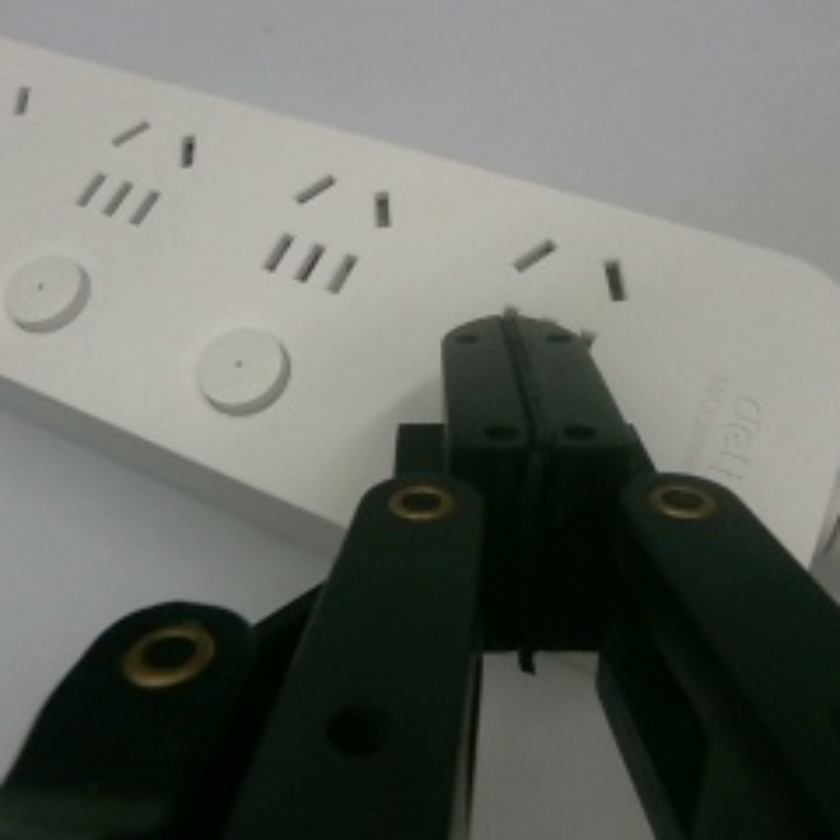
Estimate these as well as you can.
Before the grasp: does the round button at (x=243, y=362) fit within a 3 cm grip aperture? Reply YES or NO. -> YES
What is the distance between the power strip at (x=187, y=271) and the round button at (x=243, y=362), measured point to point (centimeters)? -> about 2.5 cm
